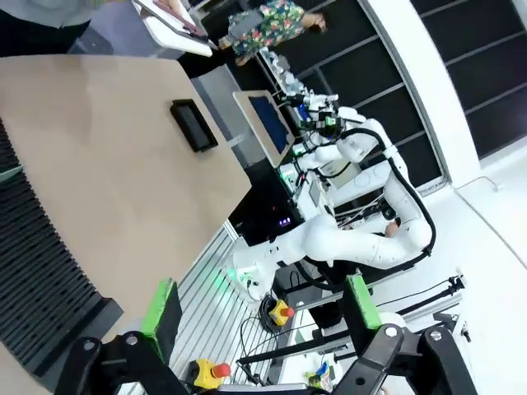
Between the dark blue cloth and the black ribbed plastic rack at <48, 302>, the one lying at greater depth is the dark blue cloth.
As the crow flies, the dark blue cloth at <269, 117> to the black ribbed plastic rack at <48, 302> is 89 inches.
